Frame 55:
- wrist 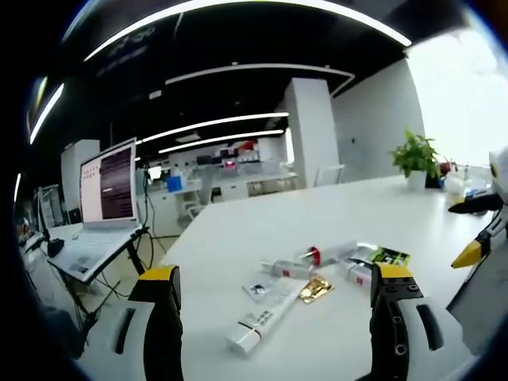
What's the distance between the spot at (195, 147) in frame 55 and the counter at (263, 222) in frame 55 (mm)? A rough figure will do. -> 4971 millimetres
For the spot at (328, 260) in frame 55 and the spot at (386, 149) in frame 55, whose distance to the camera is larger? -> the spot at (386, 149) in frame 55
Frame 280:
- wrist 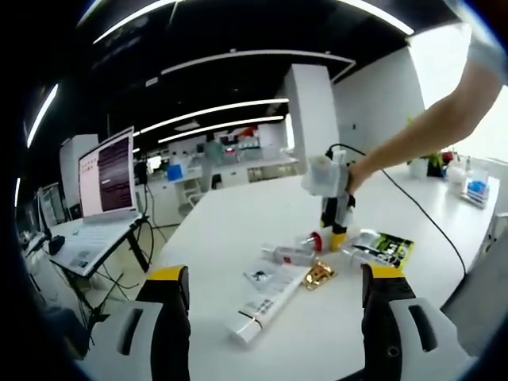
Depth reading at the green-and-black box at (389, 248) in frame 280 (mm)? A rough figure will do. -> 284 millimetres
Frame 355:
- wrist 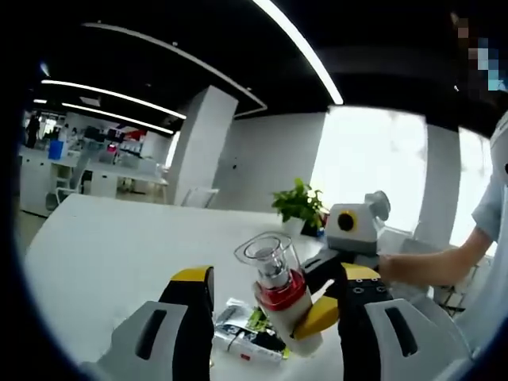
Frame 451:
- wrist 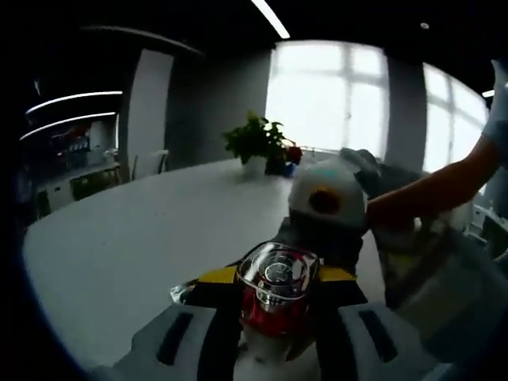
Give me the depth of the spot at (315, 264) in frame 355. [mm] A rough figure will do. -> 187 millimetres
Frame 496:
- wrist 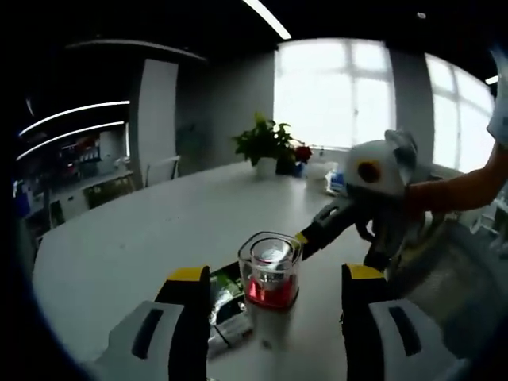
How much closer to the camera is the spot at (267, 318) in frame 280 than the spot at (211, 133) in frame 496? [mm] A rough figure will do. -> 2355 millimetres
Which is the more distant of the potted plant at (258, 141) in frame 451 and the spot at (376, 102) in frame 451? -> the spot at (376, 102) in frame 451
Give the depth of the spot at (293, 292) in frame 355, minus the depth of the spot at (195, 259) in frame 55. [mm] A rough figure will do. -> -319 millimetres
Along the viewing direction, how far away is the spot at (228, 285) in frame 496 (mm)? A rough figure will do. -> 253 millimetres
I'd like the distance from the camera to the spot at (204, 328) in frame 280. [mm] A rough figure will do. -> 181 millimetres
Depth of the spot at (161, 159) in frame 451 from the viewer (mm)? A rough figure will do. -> 1080 millimetres
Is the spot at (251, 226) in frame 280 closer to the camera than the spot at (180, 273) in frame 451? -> no
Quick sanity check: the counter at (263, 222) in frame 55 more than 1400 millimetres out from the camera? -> no
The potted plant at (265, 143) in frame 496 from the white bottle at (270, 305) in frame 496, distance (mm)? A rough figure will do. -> 875 millimetres
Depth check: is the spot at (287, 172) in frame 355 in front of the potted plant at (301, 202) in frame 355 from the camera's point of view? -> no
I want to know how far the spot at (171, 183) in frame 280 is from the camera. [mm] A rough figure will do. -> 2245 millimetres
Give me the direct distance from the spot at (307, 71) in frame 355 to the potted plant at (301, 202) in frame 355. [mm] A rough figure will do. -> 1969 millimetres
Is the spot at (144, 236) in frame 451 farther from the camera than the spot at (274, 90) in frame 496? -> no
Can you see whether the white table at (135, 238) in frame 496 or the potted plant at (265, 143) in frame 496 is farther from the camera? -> the potted plant
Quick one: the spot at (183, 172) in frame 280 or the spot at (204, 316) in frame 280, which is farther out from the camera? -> the spot at (183, 172) in frame 280
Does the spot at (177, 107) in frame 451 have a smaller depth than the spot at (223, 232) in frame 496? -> no
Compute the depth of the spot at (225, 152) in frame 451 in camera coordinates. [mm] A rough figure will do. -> 2422 millimetres
